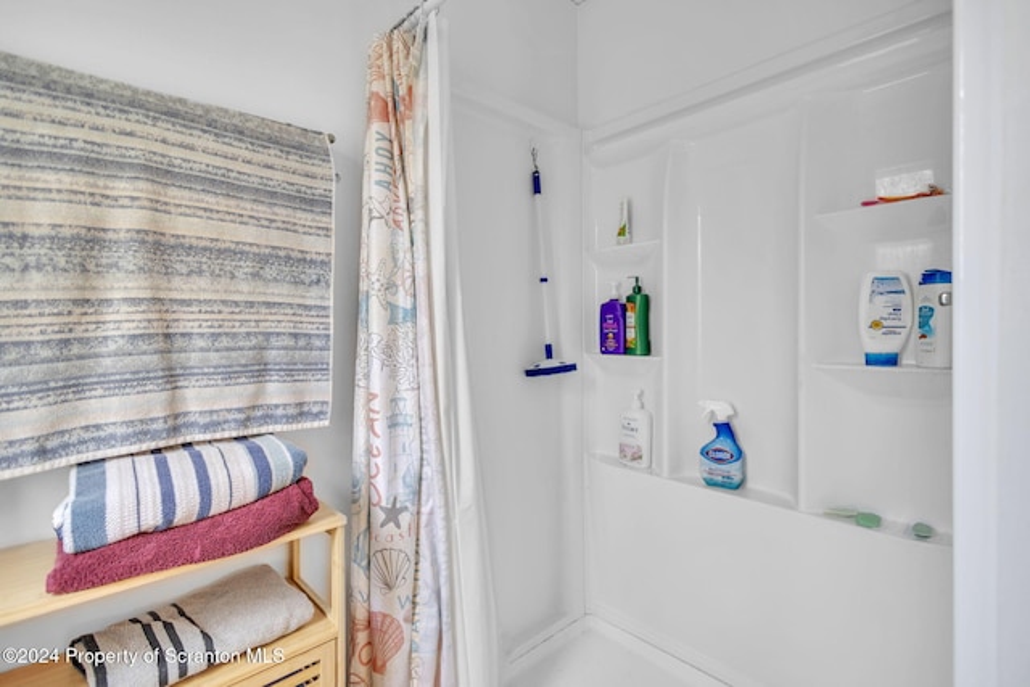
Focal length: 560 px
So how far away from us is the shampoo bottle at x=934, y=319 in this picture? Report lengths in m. 1.17
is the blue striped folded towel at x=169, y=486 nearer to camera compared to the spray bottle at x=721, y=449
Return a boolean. true
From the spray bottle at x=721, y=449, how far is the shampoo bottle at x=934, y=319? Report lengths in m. 0.57
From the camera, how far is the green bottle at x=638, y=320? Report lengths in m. 1.65
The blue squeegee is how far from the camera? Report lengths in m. 1.70
